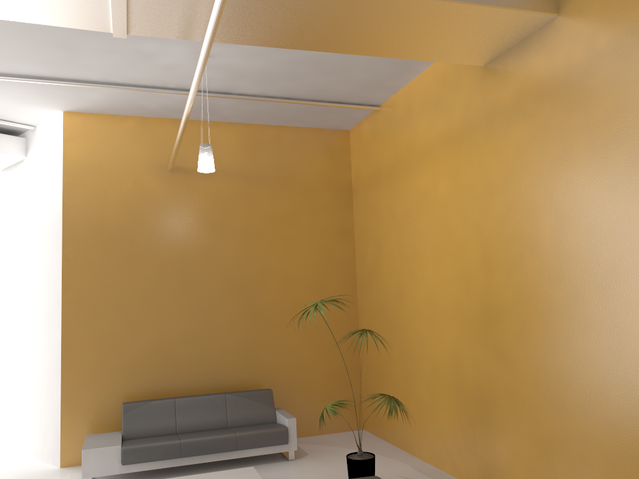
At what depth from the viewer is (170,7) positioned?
390 centimetres

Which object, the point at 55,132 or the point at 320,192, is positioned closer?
the point at 55,132

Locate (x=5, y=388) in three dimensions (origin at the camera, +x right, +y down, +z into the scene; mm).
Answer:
(-4527, 2148, 7989)

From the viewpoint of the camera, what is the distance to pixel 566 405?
14.2 ft

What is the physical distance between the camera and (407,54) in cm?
495

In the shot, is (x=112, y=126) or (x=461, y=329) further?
(x=112, y=126)

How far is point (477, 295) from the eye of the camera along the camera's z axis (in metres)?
5.44

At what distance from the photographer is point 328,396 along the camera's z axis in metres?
7.96

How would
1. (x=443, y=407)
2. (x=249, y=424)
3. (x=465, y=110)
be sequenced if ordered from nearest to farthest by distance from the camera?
(x=465, y=110), (x=443, y=407), (x=249, y=424)

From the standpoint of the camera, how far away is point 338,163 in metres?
8.43

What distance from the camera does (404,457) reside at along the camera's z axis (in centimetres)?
662

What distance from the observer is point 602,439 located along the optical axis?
4009 millimetres

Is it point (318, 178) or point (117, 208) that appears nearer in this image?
point (117, 208)

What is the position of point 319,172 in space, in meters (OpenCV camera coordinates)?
(0.00, -1.01, 8.31)

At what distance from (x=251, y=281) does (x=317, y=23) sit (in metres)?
4.28

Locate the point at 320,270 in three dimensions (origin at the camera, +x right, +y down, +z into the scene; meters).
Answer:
(0.01, 0.46, 8.13)

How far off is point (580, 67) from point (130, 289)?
575 centimetres

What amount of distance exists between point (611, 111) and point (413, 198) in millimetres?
2913

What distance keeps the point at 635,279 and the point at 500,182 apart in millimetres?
1644

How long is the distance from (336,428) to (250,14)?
232 inches

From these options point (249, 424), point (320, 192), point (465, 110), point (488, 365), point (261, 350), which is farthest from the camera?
point (320, 192)

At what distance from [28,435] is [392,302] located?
17.0 ft

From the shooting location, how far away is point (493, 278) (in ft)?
17.0
